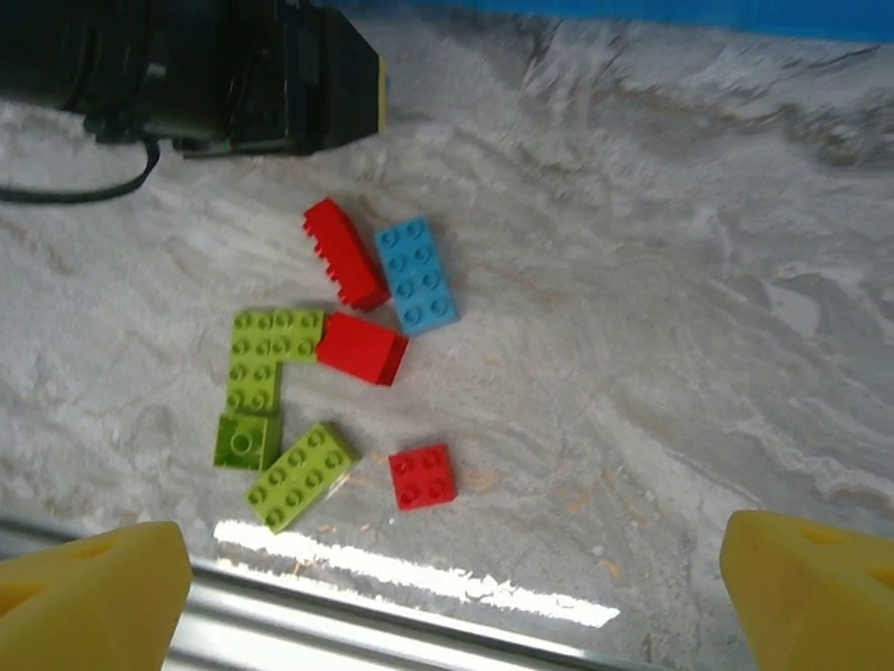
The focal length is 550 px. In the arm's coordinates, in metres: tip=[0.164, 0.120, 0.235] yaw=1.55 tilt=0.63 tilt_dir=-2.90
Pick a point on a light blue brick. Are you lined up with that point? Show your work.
Light blue brick: pixel (414, 271)
Where the gripper would land if it went straight down: (527, 459)
Gap right in the picture ~ -0.059 m
Gap up in the picture ~ 0.108 m
Picture right, in the arm's axes = (cos(yaw), sin(yaw)) = (cos(1.55), sin(1.55)) = (0.021, 1.000)
Picture up, in the arm's axes = (-sin(yaw), cos(yaw)) = (-1.000, 0.021)
Move = gap right * picture right + gap up * picture up = -0.059 * (0.021, 1.000) + 0.108 * (-1.000, 0.021) = (-0.109, -0.057) m
Goal = tip + move = (0.164, 0.120) + (-0.109, -0.057) = (0.055, 0.063) m
Distance to move = sqrt((-0.109)**2 + (-0.057)**2) = 0.123 m
Lined up (within 0.02 m)? 0.123 >= 0.02, so no
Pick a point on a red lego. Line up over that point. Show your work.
Red lego: pixel (352, 269)
Where the gripper would land if it went straight down: (527, 459)
Gap right in the picture ~ -0.092 m
Gap up in the picture ~ 0.109 m
Picture right, in the arm's axes = (cos(yaw), sin(yaw)) = (cos(1.55), sin(1.55)) = (0.021, 1.000)
Picture up, in the arm's axes = (-sin(yaw), cos(yaw)) = (-1.000, 0.021)
Move = gap right * picture right + gap up * picture up = -0.092 * (0.021, 1.000) + 0.109 * (-1.000, 0.021) = (-0.111, -0.090) m
Goal = tip + move = (0.164, 0.120) + (-0.111, -0.090) = (0.053, 0.030) m
Distance to move = sqrt((-0.111)**2 + (-0.090)**2) = 0.143 m
Lined up before moving (within 0.02 m)? 0.143 >= 0.02, so no
